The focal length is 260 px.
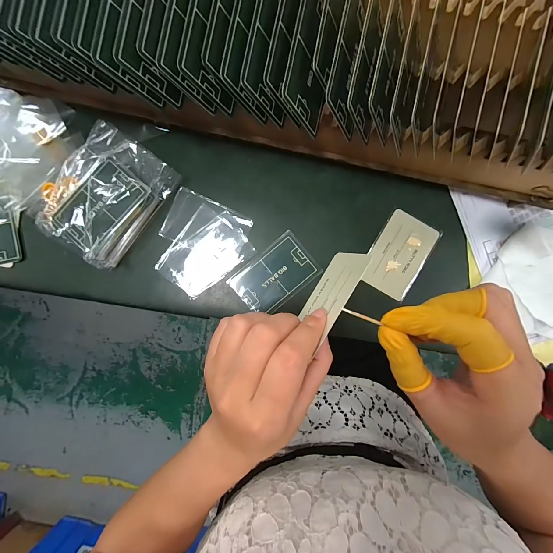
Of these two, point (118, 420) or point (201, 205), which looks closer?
point (201, 205)

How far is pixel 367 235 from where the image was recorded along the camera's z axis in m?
0.278

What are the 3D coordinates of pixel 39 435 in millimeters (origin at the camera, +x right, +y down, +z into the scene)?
(-961, 646, 1050)

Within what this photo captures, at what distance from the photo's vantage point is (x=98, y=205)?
0.821 feet

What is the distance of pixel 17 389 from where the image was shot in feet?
3.437

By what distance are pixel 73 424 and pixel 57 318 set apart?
43.0cm

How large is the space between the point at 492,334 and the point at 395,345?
0.047m

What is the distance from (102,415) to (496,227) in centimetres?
134.5

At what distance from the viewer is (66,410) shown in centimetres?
105.8

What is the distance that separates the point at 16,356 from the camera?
41.49 inches

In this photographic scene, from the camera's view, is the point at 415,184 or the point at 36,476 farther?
the point at 36,476

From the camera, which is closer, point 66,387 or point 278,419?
point 278,419

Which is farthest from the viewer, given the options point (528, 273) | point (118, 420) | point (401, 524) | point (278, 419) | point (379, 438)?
point (118, 420)

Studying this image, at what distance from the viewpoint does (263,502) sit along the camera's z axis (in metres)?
0.203

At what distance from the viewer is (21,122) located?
27.2 cm

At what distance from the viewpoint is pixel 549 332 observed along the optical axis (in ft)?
0.860

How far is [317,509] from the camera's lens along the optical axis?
7.66 inches

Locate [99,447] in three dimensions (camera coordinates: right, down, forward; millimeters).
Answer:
(-714, 689, 1046)

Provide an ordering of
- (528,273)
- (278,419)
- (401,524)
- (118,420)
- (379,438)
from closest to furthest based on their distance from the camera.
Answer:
(278,419), (401,524), (528,273), (379,438), (118,420)

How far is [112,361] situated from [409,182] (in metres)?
1.184

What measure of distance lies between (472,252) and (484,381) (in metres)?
0.188

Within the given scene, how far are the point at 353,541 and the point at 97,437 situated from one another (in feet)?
4.067

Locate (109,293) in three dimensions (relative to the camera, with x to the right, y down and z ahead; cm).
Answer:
(-18.1, 1.8, 28.0)
